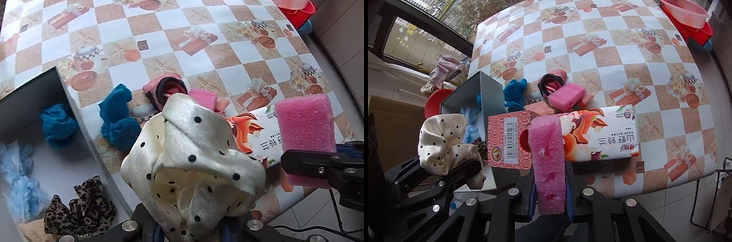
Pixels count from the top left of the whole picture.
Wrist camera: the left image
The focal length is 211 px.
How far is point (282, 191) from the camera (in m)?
0.35
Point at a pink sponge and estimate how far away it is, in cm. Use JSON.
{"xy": [304, 122], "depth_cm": 13.7}
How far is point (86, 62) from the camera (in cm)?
34.8
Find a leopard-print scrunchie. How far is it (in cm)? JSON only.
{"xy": [79, 213], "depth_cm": 23.4}
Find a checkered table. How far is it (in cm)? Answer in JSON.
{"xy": [162, 19], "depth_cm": 41.7}
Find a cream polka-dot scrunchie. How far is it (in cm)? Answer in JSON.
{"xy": [196, 170], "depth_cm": 7.0}
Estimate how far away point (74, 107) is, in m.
0.25
